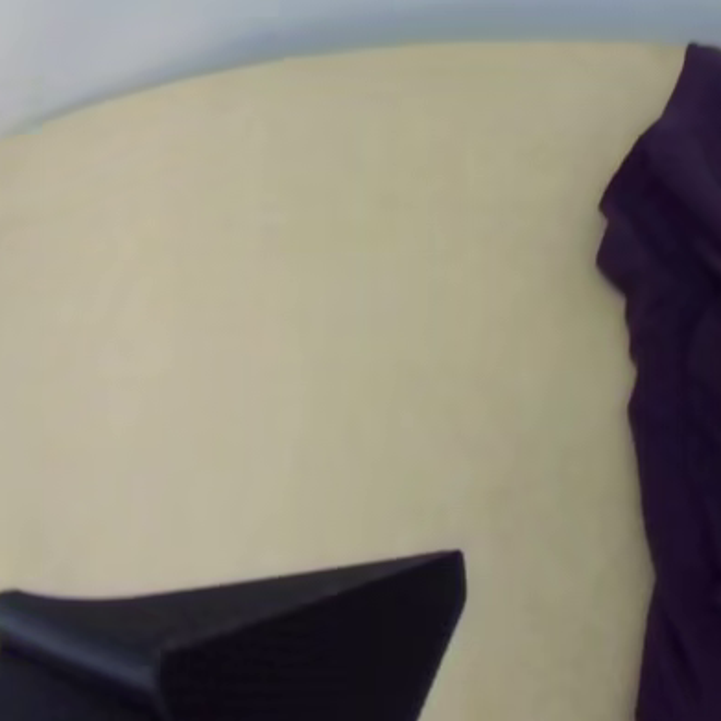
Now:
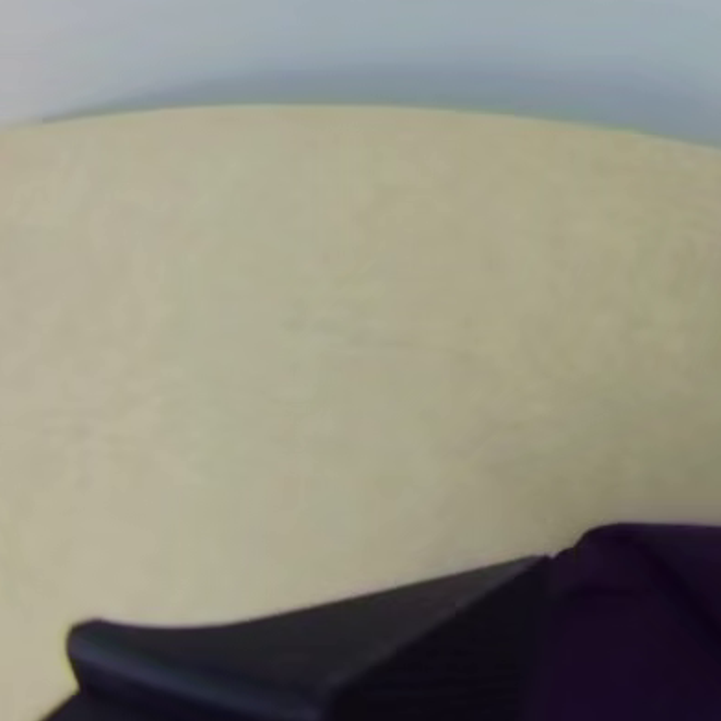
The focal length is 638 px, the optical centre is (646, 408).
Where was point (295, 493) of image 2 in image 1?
[234, 335]
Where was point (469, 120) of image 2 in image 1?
[333, 61]
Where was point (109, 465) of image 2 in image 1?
[112, 349]
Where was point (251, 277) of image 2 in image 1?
[192, 204]
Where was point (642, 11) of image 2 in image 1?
out of view
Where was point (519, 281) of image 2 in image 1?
[371, 170]
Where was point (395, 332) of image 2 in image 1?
[290, 220]
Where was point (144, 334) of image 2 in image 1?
[125, 259]
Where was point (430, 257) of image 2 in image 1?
[310, 165]
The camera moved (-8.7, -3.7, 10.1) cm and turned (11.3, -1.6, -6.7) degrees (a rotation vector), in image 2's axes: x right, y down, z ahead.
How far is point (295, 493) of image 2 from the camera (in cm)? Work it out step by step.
In image 1: (234, 335)
Lens distortion: too large to triangulate
Depth by eye ~ 20.5 cm
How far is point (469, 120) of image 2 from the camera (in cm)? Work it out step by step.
In image 1: (333, 61)
Lens distortion: too large to triangulate
Depth by eye ~ 29.9 cm
